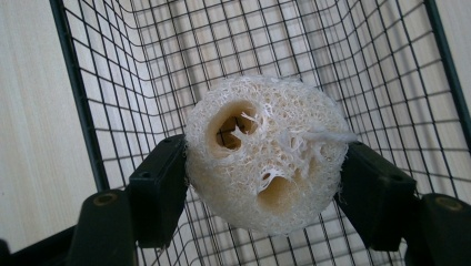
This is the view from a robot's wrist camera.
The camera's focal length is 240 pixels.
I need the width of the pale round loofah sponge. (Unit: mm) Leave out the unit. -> 57
